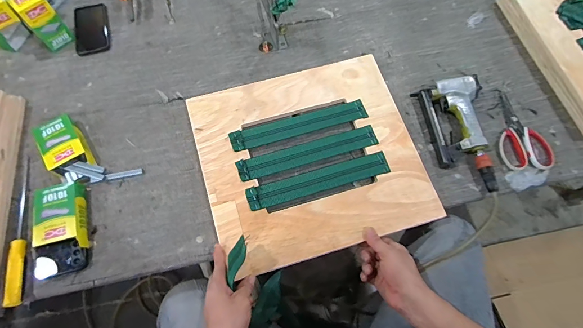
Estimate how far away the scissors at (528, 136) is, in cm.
70.2
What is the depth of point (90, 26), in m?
0.832
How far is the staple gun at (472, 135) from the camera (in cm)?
67.3
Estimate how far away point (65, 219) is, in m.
0.600
